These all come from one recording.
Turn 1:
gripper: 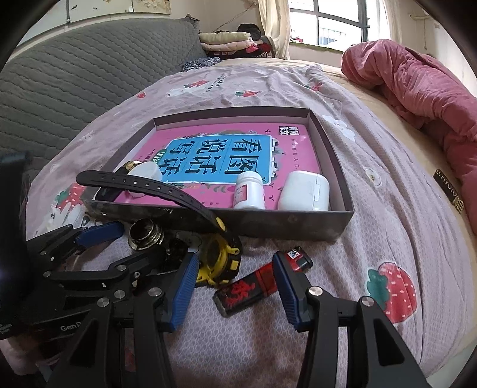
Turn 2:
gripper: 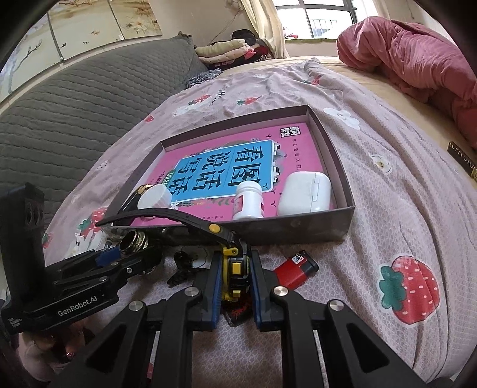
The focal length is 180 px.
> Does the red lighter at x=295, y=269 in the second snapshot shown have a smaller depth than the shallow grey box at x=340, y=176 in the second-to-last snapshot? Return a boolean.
True
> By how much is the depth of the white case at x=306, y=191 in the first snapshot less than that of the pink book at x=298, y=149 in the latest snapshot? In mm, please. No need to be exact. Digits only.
74
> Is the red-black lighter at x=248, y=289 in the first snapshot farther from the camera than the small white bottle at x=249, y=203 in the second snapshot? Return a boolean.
False
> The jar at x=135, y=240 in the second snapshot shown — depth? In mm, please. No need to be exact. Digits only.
153
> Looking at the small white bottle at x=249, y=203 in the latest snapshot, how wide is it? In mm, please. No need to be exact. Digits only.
25
